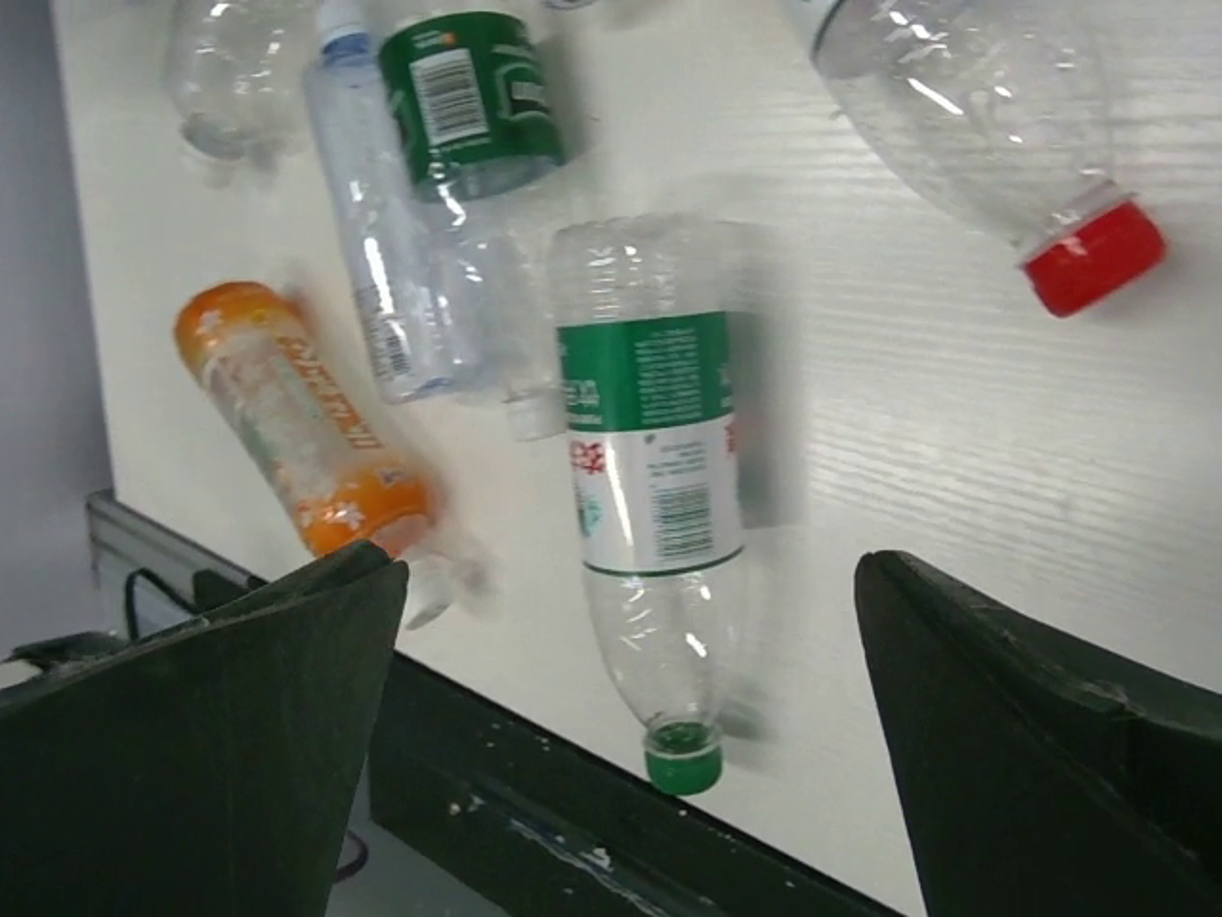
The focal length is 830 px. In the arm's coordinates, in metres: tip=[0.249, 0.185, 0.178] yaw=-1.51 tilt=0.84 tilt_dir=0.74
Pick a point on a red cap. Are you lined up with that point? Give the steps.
Red cap: pixel (1114, 247)
Spot straight below the gripper: (915, 406)
Offset right in the image ≈ 0.058 m
Offset up in the image ≈ 0.055 m
Image right, in the arm's axes = (cos(yaw), sin(yaw)) = (cos(-1.51), sin(-1.51)) = (0.061, -0.998)
Image up, in the arm's axes = (-sin(yaw), cos(yaw)) = (0.998, 0.061)
Move = offset right · image right + offset up · image up = 0.058 · (0.061, -0.998) + 0.055 · (0.998, 0.061) = (0.058, -0.055) m
New position = tip + move = (0.249, 0.185) + (0.058, -0.055) = (0.307, 0.130) m
Length of the move = √(0.058² + (-0.055)²) = 0.080 m
Lined up (within 0.02 m)? 0.080 ≥ 0.02, so no
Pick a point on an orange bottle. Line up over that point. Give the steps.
Orange bottle: pixel (344, 478)
Spot straight below the gripper: (915, 406)
Offset right in the image ≈ -0.264 m
Offset up in the image ≈ -0.060 m
Image right, in the arm's axes = (cos(yaw), sin(yaw)) = (cos(-1.51), sin(-1.51)) = (0.061, -0.998)
Image up, in the arm's axes = (-sin(yaw), cos(yaw)) = (0.998, 0.061)
Move = offset right · image right + offset up · image up = -0.264 · (0.061, -0.998) + (-0.060) · (0.998, 0.061) = (-0.076, 0.260) m
New position = tip + move = (0.249, 0.185) + (-0.076, 0.260) = (0.173, 0.445) m
Length of the move = √((-0.076)² + 0.260²) = 0.271 m
Lined up already (within 0.02 m)? 0.271 ≥ 0.02, so no
